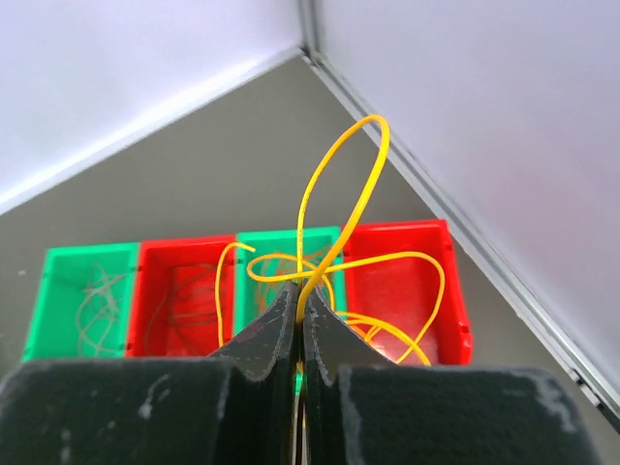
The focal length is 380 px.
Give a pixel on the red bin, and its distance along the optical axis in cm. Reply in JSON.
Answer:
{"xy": [184, 291], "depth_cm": 50.6}

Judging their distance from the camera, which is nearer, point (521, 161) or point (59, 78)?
point (521, 161)

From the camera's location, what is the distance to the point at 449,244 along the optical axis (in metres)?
0.415

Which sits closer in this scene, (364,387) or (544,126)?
(364,387)

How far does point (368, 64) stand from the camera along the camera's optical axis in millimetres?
556

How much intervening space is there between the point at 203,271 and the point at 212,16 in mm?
377

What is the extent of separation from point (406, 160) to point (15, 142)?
0.577 m

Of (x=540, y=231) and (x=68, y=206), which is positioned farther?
(x=68, y=206)

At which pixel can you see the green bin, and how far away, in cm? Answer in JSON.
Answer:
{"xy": [287, 254], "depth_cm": 47.5}

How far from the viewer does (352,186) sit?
0.544 metres

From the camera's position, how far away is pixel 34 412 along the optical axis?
1.20 inches

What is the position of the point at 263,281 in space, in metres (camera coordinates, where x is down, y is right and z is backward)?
(0.057, -0.057, -0.475)

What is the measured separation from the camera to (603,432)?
404mm

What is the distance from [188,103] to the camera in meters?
0.637

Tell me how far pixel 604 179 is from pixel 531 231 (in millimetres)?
121

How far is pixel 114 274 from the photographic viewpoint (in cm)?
50.2

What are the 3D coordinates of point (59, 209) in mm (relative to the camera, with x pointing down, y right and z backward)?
(-41, -390, -586)

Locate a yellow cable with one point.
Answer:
(363, 200)

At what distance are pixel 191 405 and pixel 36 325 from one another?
0.513 metres

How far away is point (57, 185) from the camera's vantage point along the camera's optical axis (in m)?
0.604
